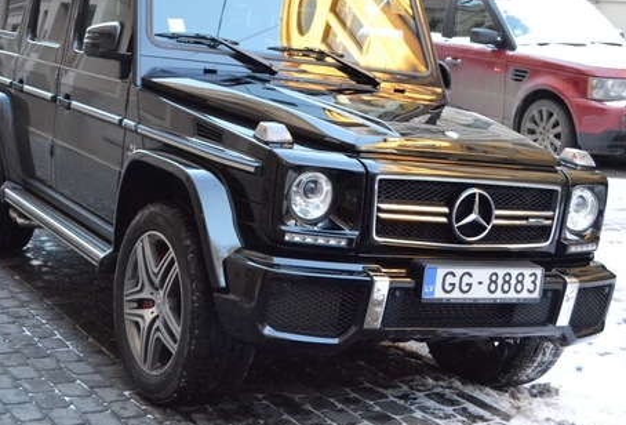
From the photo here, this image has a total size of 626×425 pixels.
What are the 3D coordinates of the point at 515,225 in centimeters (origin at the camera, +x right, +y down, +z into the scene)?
(78, 5, 434)

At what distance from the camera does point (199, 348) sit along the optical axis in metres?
4.24

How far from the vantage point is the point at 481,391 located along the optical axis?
16.6 feet

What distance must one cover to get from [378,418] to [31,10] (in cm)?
339

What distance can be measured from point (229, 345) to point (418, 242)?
82 centimetres

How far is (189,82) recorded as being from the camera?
483 cm

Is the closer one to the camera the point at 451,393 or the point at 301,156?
the point at 301,156

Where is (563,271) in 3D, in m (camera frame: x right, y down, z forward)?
(0.99, 0.23, 4.49)

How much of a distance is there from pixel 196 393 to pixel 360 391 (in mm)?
846

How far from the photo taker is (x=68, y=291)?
6.34 m

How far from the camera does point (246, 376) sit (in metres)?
4.82

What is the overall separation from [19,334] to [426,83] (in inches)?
93.2

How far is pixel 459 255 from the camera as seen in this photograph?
167 inches

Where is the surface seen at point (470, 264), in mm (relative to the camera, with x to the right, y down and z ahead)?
(584, 191, 4189)

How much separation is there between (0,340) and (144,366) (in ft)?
3.63

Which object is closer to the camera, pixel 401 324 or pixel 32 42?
pixel 401 324

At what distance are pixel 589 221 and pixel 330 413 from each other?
4.29ft

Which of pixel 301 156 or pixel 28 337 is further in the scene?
pixel 28 337

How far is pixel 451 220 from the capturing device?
418 centimetres

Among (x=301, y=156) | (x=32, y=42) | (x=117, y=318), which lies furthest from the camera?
(x=32, y=42)

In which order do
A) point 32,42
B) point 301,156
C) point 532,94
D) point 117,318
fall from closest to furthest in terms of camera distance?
point 301,156 < point 117,318 < point 32,42 < point 532,94

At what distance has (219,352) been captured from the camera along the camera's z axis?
430 centimetres

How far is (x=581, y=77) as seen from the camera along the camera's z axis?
1102 cm
